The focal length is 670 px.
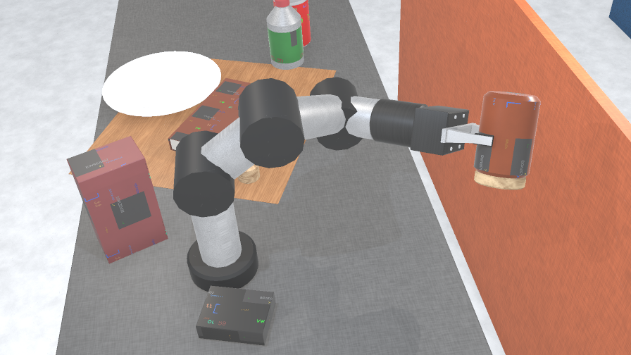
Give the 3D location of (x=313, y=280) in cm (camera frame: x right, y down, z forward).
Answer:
(-0.4, 14.8, 95.8)

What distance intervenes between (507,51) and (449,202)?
65.2 cm

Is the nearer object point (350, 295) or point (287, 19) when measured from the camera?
point (350, 295)

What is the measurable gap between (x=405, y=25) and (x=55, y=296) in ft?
4.297

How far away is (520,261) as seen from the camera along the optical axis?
1.394 metres

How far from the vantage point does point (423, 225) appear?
1.030 m

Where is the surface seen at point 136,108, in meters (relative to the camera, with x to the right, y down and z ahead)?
(-0.348, -0.133, 1.292)

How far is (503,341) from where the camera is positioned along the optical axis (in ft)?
5.150

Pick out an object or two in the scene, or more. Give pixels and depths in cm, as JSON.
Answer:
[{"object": "box", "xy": [119, 198], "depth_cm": 94.5}, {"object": "plate", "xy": [161, 84], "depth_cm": 136.6}, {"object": "bottle", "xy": [285, 36], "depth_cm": 133.8}]

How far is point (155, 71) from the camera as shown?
4.604 feet

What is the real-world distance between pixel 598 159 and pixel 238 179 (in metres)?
0.574

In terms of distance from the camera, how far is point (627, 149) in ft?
3.033

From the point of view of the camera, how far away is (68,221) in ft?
6.545

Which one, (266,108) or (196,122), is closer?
(266,108)

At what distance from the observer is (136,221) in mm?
985

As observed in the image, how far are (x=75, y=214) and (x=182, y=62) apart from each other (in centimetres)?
83.2

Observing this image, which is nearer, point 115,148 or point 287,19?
point 115,148

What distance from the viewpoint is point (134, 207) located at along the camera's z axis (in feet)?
3.177
